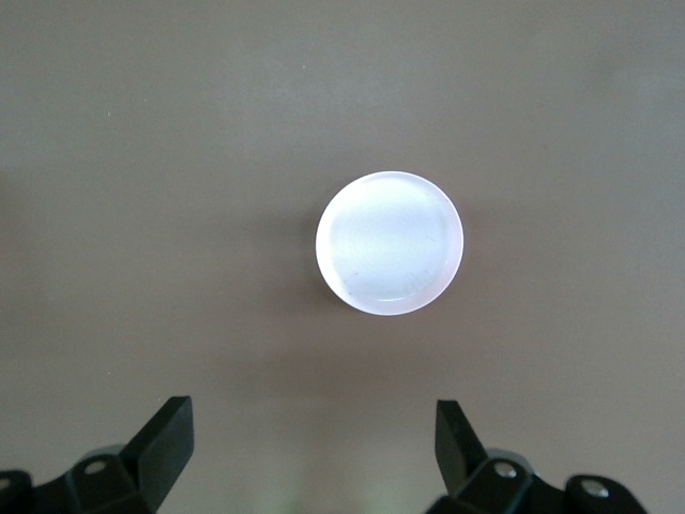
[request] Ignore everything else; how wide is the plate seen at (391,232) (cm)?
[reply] 18.4
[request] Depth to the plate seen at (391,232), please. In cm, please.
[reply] 53.2
